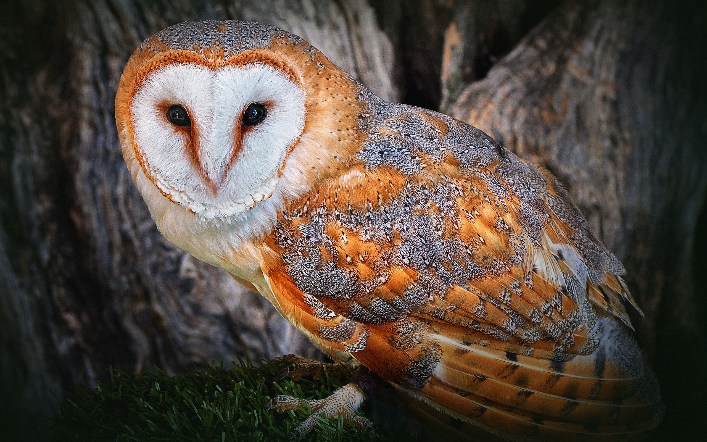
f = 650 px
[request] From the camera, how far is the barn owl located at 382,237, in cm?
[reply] 29.5
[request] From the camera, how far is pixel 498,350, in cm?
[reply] 29.5
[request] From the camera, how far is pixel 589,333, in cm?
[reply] 31.3
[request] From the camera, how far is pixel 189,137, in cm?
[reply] 28.3
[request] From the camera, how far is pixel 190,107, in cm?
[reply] 27.3
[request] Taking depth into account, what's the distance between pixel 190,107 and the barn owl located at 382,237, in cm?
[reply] 10.2
